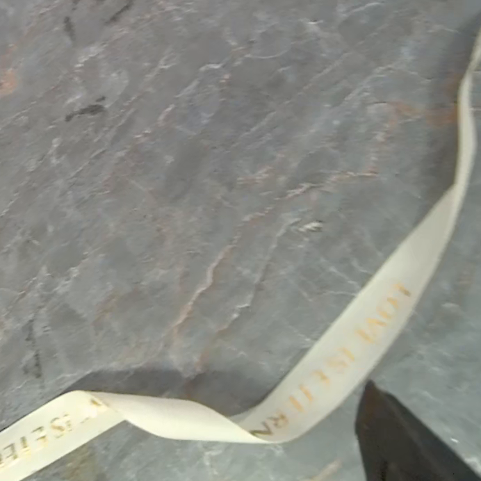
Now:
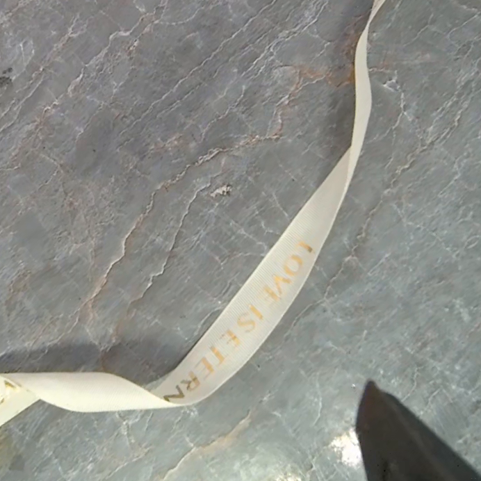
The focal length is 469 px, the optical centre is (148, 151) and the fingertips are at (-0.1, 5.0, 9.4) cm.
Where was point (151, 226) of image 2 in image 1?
[238, 257]
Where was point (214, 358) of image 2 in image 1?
[303, 397]
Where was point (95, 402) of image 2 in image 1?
[179, 429]
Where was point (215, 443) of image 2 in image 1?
out of view
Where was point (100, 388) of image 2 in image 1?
[185, 415]
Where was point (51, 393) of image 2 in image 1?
[136, 415]
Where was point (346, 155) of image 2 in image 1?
[447, 197]
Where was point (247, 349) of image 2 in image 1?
[338, 391]
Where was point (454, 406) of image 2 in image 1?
out of view
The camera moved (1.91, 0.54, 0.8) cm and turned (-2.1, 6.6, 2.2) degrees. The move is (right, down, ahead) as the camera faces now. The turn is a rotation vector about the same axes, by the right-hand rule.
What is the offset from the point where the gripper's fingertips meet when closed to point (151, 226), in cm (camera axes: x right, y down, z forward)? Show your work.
Same point in image 1: (238, 257)
Lens distortion: small
Corrected for the turn = (238, 257) rotated by (2.1, -6.6, -2.2) degrees = (186, 235)
Parallax in x = 186 - 151 = 35 px
Pixels from centre = 186 - 148 = 38 px
Depth = (focal length * move right - pixels from centre * move ahead) / parallax = (469 * 1.91 - 38 * 0.8) / 35 = (895.79 - 30.4) / 35 = 865.39 / 35 = 24.7 cm
Right of the camera ≈ 0.1 cm
Down from the camera ≈ 3.7 cm
From the fingertips = (right, down, depth) - fingertips = (0.1, 3.7, 24.7) - (-0.1, 5.0, 9.4) = (0.2, -1.3, 15.3) cm
Is that point where the fingertips would close? no
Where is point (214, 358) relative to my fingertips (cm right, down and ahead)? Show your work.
Same point in image 1: (303, 397)
Lens distortion: small
Corrected for the turn = (303, 397) rotated by (2.1, -6.6, -2.2) degrees = (251, 363)
Parallax in x = 251 - 214 = 37 px
Pixels from centre = 251 - 148 = 103 px
Depth = (focal length * move right - pixels from centre * move ahead) / parallax = (469 * 1.91 - 103 * 0.8) / 37 = (895.79 - 82.4) / 37 = 813.39 / 37 = 22.0 cm
Right of the camera ≈ 3.1 cm
Down from the camera ≈ 9.1 cm
From the fingertips = (right, down, depth) - fingertips = (3.1, 9.1, 22.0) - (-0.1, 5.0, 9.4) = (3.2, 4.1, 12.6) cm
Is that point where the fingertips would close? no
